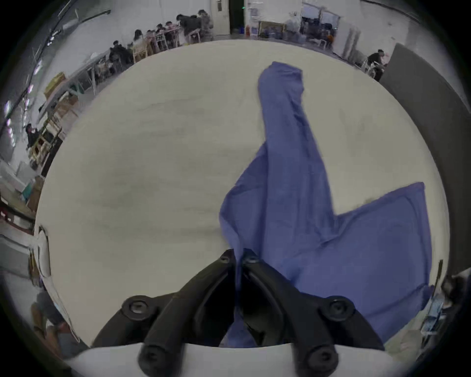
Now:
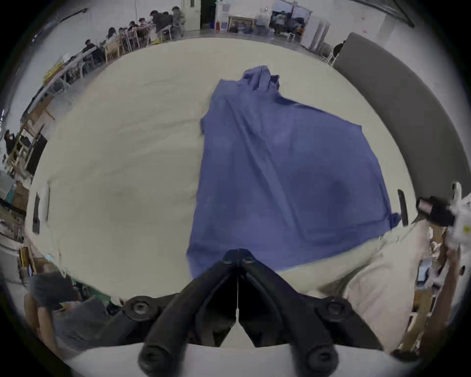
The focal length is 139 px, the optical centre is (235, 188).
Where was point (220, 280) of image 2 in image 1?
on the gripper
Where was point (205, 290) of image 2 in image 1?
on the gripper
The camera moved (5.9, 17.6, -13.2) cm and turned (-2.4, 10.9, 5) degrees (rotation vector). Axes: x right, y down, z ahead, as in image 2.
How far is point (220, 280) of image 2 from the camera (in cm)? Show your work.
Same point in image 1: it moves with the camera, so can't triangulate
Depth ≈ 9.9 cm
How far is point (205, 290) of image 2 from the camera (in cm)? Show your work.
Same point in image 1: it moves with the camera, so can't triangulate
Depth ≈ 9.6 cm
